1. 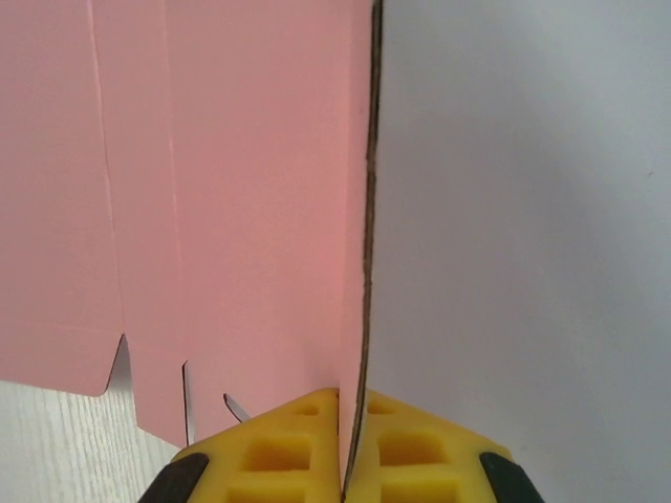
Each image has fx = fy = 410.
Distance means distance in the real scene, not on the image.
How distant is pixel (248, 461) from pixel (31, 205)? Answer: Approx. 16 cm.
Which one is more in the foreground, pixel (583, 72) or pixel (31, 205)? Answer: Pixel (31, 205).
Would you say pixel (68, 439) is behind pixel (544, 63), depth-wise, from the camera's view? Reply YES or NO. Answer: NO.
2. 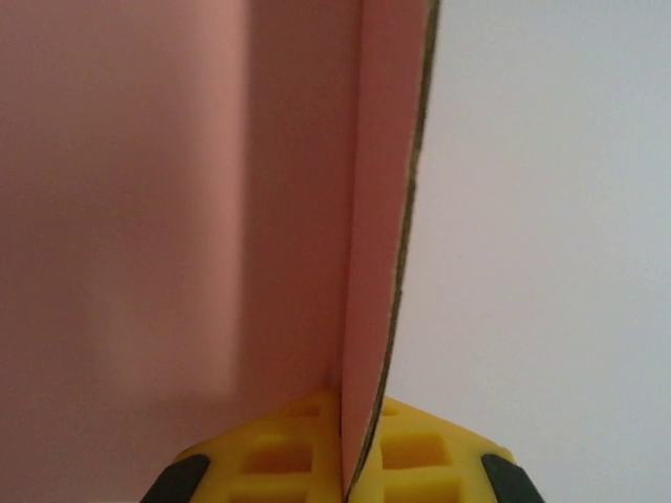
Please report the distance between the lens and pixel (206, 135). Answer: Approx. 9 cm.
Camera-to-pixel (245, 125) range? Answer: Approx. 8 cm.
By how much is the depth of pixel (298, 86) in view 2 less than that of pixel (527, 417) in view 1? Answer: 14 cm.
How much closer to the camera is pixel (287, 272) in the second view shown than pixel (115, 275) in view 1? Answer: 7 cm.
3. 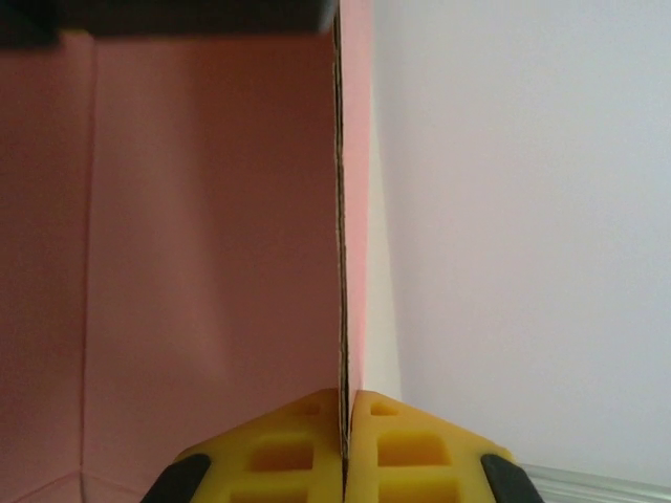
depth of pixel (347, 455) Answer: Approx. 7 cm.
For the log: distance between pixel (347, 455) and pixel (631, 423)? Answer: Approx. 69 cm.
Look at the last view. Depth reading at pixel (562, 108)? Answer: Approx. 46 cm.
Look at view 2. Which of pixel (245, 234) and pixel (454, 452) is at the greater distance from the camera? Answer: Pixel (245, 234).
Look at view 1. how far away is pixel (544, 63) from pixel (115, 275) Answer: Approx. 31 cm.
